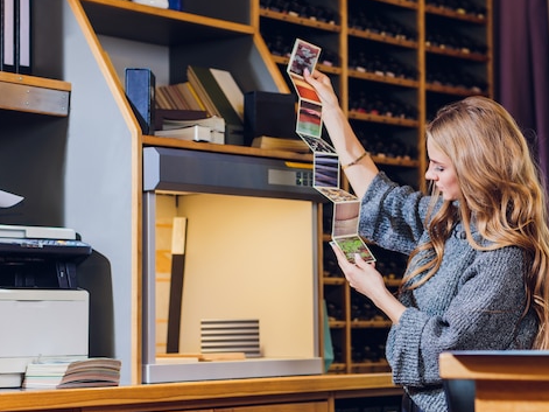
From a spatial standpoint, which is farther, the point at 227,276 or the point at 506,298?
the point at 227,276

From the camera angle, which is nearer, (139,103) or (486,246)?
(486,246)

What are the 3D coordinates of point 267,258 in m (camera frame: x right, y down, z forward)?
(-0.02, 0.17, 3.68)

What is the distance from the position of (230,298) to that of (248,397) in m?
0.49

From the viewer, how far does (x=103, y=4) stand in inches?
135

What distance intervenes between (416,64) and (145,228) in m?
1.75

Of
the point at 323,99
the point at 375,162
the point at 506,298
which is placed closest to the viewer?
the point at 506,298

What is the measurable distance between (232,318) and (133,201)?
717 millimetres

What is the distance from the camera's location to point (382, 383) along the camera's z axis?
142 inches

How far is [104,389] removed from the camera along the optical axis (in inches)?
115

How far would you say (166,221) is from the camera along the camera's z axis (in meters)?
3.66

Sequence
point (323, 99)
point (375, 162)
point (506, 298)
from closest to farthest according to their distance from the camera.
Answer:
point (506, 298)
point (323, 99)
point (375, 162)

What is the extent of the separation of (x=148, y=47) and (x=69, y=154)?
30.8 inches

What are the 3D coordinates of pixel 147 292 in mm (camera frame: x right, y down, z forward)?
(-347, 236, 3161)

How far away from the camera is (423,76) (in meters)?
4.52

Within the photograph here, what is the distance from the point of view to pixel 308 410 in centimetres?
344

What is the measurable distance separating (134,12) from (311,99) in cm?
70

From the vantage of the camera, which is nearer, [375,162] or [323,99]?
[323,99]

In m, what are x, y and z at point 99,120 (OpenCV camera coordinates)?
(-0.49, -0.24, 3.26)

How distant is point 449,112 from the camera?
9.21ft

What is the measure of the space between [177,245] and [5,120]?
666 mm

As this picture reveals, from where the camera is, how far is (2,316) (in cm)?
295

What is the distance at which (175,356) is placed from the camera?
3.37 meters
